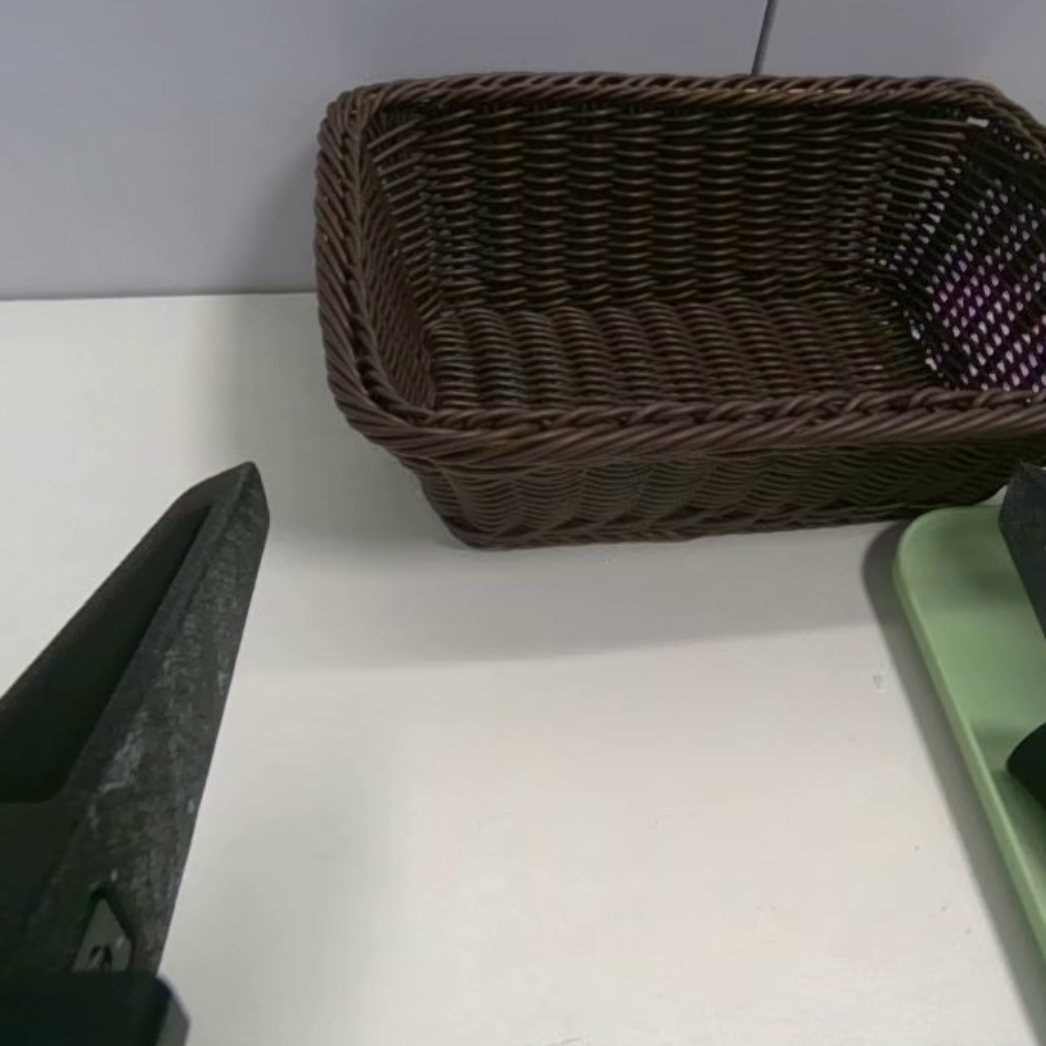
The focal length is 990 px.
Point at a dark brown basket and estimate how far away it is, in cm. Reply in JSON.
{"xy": [720, 302], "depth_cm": 47.0}
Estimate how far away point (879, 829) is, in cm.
32.0
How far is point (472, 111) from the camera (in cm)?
39.8
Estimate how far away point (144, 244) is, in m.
0.443
